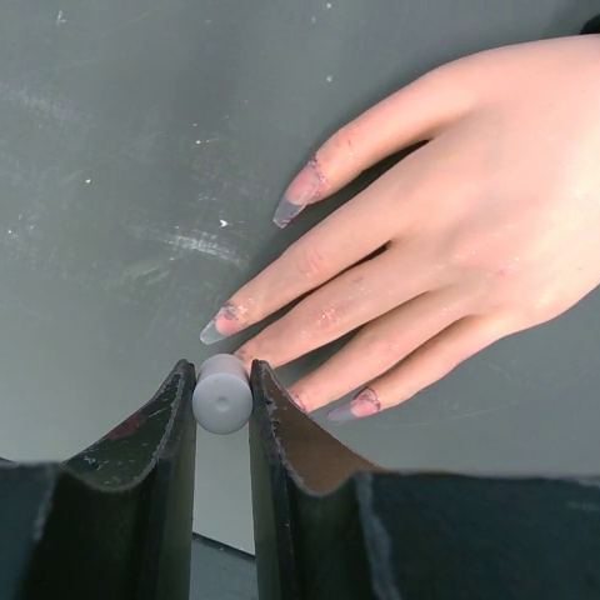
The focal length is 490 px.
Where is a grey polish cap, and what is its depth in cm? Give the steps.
Position in the image: (221, 395)
Edge pixels: (193, 394), (251, 394)
Size in the image = 251 − 193 = 58 px
Physical size ≈ 1.4 cm
Distance = focal length × physical size ÷ size in the image = 490 × 1.4 ÷ 58 = 11.8 cm
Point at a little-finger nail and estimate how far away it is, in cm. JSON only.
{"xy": [358, 404], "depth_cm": 17.6}
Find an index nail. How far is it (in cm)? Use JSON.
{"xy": [298, 199], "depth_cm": 17.3}
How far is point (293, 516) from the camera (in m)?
0.032
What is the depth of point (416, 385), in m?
0.170
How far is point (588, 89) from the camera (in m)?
0.133
